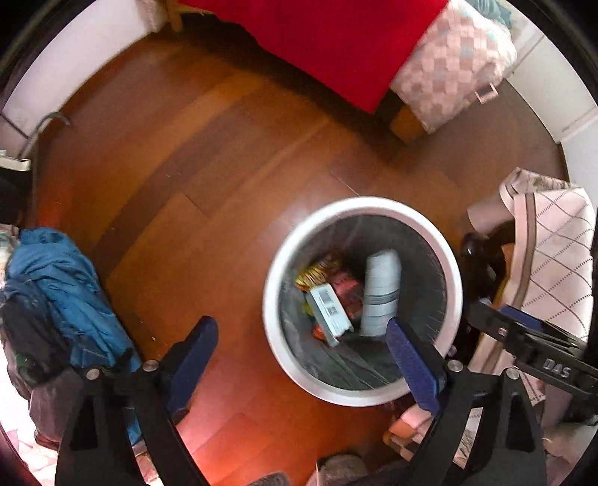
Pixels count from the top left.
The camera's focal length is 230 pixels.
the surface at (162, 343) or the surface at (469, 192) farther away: The surface at (469, 192).
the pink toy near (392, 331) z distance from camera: Pink toy not visible.
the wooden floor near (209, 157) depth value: 52.1 cm.
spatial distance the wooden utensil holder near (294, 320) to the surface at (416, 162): No wooden utensil holder in view.
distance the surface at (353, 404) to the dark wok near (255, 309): No dark wok in view.
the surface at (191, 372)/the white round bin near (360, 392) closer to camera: The surface at (191, 372).
